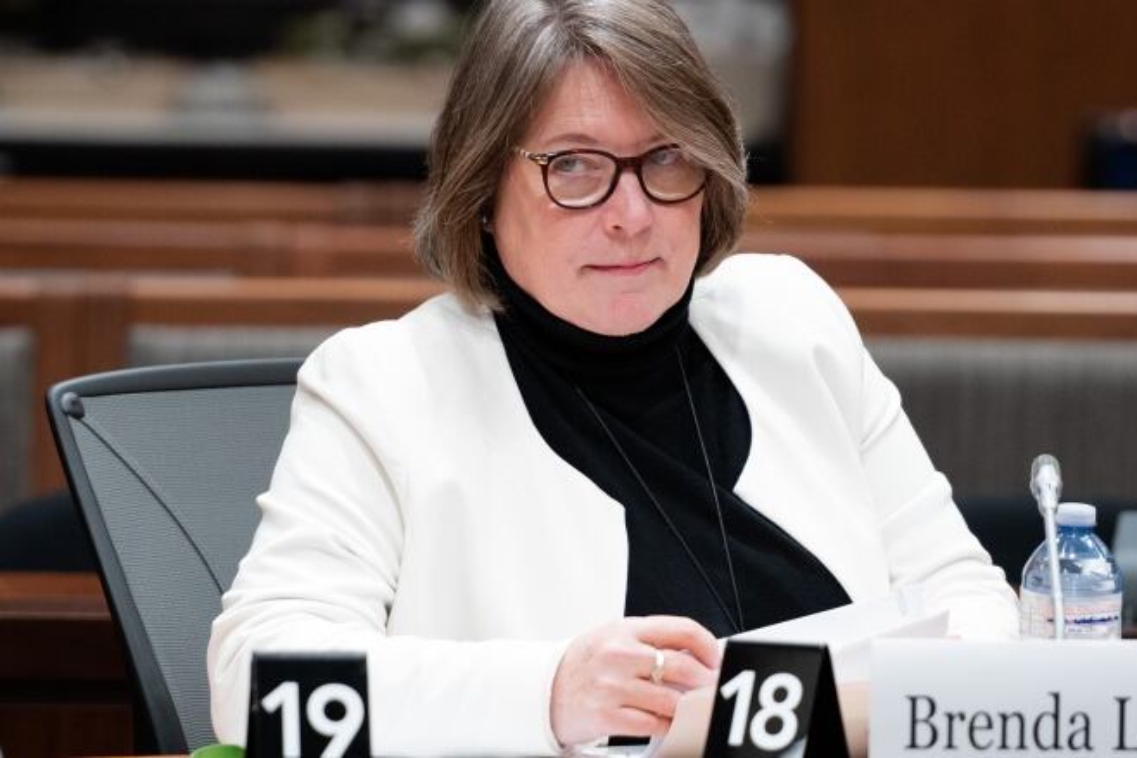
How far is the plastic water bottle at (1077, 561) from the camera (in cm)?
490.7
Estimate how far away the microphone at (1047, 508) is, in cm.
484.6
